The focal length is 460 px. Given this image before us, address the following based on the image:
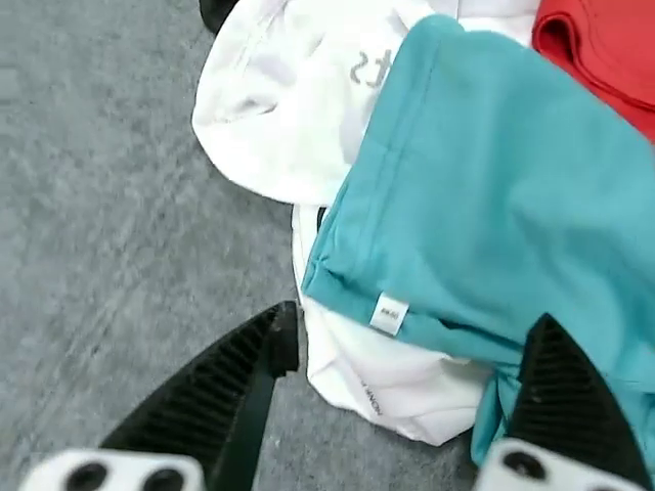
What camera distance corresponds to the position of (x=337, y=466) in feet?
0.763

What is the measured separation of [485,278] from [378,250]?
0.044 m

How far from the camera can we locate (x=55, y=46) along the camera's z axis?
9.83 inches

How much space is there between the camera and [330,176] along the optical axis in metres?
0.228

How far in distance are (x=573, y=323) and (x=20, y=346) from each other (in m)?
0.248

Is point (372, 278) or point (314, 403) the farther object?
point (314, 403)

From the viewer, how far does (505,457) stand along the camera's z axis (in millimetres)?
74

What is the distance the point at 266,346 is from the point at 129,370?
14.5cm

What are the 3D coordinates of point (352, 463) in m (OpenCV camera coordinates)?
(0.019, 0.112, 0.234)

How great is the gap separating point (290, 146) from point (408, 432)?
15.0 cm

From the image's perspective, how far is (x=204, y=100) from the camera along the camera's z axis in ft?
0.771

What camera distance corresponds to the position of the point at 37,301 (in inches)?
9.10

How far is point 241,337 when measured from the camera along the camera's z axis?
0.375 feet

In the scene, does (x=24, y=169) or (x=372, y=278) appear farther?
(x=24, y=169)

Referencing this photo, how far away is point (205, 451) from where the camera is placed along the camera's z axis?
81 mm

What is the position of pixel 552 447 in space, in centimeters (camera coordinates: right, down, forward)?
(4.1, 3.5, 8.0)

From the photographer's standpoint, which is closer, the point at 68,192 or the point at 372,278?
the point at 372,278

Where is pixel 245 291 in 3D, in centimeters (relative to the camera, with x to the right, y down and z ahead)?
(-3.5, 2.6, 23.8)

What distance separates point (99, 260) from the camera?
0.778 ft

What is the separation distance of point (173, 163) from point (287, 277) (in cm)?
8.5

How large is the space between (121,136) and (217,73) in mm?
62
